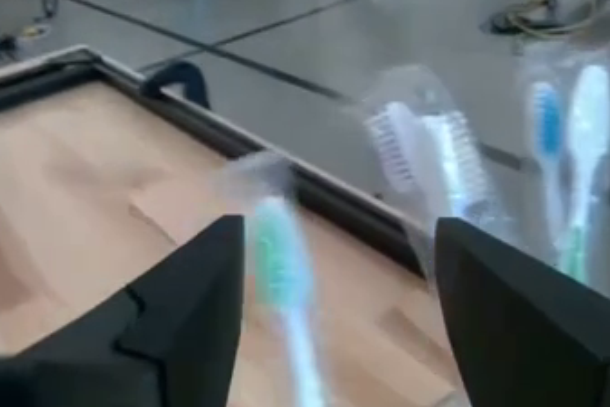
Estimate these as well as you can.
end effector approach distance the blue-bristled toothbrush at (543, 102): 0.12 meters
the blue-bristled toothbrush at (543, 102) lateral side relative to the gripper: Right
